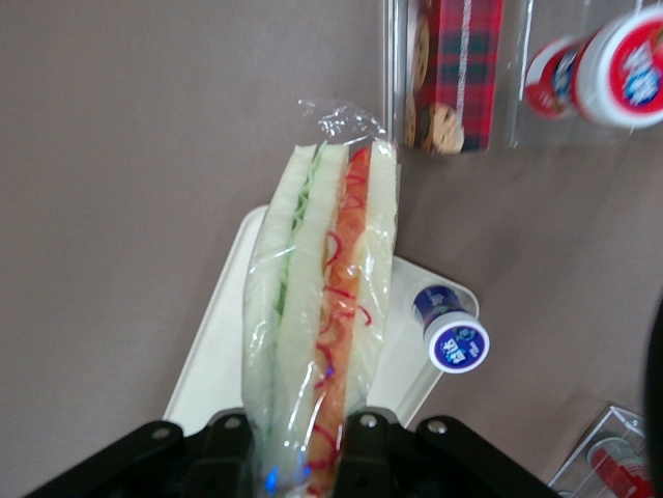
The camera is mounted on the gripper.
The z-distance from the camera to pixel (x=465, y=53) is 24.7 centimeters.
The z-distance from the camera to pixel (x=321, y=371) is 11.8 centimeters.
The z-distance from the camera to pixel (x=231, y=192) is 38.7 centimeters.
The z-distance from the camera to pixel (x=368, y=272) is 13.6 centimeters.
